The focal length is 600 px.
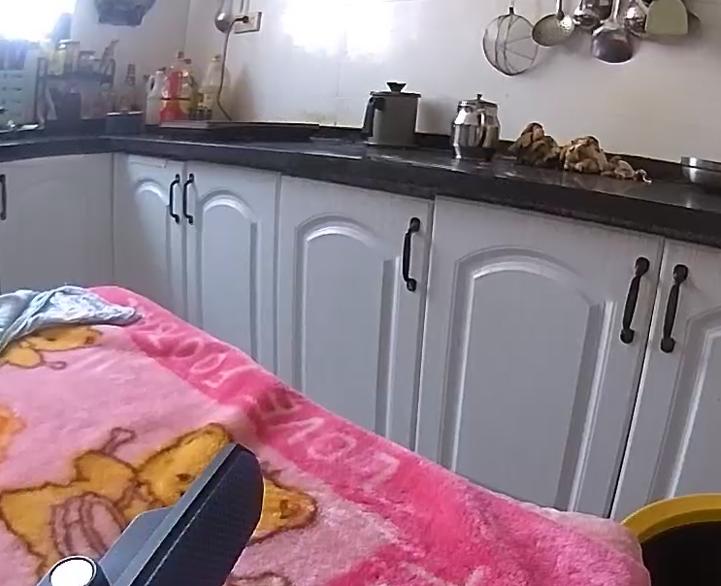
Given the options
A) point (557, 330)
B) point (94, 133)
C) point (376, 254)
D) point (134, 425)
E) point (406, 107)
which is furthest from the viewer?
point (94, 133)

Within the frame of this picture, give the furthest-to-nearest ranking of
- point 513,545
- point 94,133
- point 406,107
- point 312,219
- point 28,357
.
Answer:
point 94,133
point 406,107
point 312,219
point 28,357
point 513,545

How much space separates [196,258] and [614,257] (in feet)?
3.56

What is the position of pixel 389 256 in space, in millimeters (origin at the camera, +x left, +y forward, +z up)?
(-52, 1084, 66)

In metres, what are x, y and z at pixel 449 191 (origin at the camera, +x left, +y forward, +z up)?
(-0.143, 0.960, 0.166)

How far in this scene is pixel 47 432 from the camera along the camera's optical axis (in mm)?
453

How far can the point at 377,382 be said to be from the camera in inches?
45.91

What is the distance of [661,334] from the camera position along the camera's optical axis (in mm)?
770

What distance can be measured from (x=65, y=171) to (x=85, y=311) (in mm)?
1172

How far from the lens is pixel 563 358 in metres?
0.89

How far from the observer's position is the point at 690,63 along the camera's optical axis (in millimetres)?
1131

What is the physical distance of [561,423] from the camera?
90.9 cm

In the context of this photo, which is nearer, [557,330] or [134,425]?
[134,425]

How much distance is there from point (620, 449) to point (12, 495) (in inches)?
32.30

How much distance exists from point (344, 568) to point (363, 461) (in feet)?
0.40

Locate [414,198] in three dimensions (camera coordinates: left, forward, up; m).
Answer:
(-0.092, 1.022, 0.163)

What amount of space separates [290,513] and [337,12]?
1772 millimetres

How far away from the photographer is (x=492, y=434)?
1006mm

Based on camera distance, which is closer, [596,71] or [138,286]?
[596,71]

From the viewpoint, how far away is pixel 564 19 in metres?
1.30

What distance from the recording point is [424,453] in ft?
3.68

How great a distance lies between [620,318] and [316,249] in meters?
0.63

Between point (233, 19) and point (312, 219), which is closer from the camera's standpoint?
point (312, 219)
